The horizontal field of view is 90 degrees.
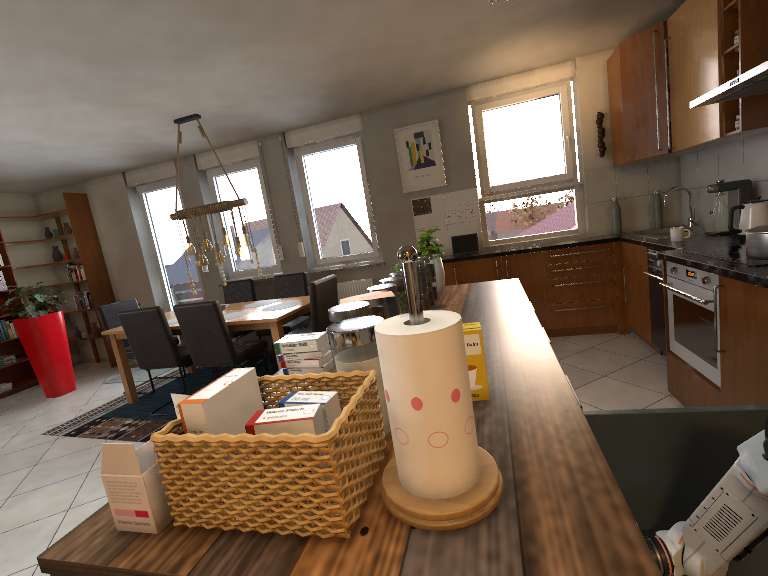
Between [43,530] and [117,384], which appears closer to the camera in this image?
[43,530]

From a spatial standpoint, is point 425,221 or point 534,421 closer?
point 534,421

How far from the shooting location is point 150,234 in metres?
5.208

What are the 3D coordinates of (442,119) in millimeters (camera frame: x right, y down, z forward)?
(596, -1716, 3892)

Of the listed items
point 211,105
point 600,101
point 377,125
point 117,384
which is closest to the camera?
point 211,105

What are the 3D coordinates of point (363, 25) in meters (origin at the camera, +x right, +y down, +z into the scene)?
(-0.127, -1.632, 2.376)

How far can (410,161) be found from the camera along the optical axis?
403.9cm

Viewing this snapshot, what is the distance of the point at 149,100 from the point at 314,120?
1.616 m

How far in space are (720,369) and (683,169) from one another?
239.3 cm

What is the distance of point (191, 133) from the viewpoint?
12.828 ft

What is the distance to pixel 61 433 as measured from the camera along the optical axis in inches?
130.55

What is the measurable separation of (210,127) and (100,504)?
3279mm

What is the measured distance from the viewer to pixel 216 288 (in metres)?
4.979

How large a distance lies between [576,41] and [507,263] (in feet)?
6.267

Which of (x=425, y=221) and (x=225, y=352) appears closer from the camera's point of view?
(x=225, y=352)

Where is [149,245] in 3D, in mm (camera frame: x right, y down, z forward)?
(-3248, -589, 5293)

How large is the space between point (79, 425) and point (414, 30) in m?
4.252

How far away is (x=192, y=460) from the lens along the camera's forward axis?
0.583 metres

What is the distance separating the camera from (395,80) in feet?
11.013

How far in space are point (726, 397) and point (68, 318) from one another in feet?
24.449

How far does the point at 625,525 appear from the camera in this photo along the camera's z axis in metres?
0.492

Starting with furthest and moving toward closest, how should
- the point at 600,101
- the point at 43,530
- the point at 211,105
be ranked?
the point at 600,101
the point at 211,105
the point at 43,530

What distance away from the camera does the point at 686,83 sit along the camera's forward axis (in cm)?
262.1
